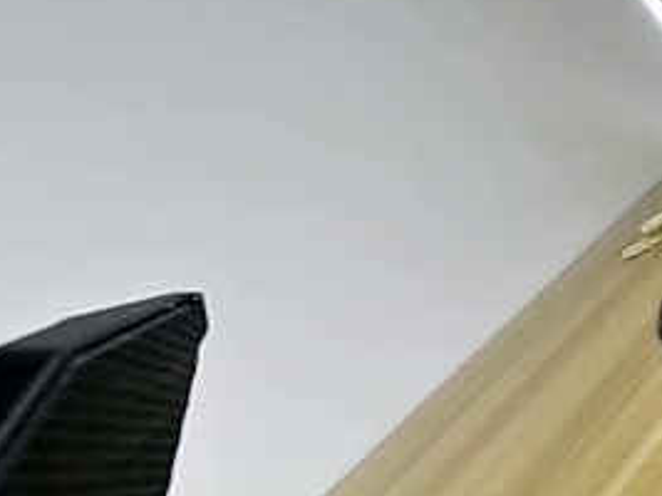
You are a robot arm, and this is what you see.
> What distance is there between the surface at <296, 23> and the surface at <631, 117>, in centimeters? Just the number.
46.7
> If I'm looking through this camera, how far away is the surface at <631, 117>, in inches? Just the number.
38.2
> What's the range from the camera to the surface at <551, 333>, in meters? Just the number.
0.701
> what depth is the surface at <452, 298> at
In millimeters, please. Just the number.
826
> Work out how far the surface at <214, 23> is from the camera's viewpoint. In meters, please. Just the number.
0.808
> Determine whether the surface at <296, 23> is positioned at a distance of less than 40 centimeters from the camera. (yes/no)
no
